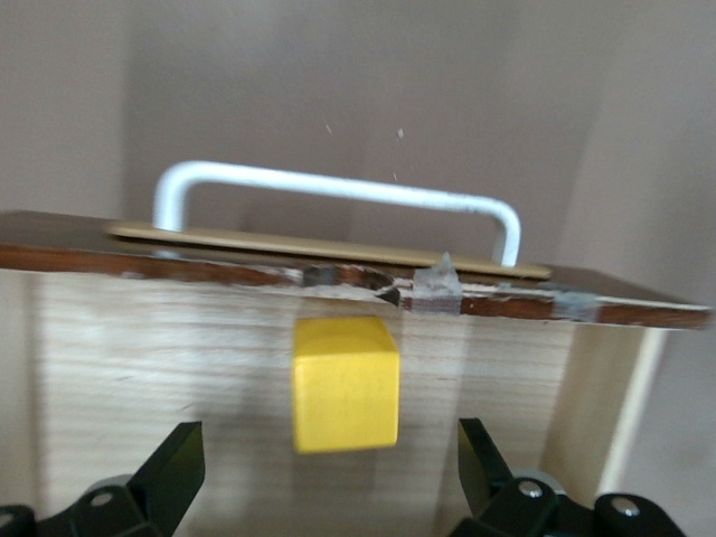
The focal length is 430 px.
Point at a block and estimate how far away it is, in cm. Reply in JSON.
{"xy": [345, 384], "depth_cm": 18.5}
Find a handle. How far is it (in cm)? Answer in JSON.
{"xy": [336, 191], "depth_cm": 19.6}
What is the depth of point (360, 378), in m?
0.185
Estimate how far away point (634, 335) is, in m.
0.222
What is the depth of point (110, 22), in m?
0.284
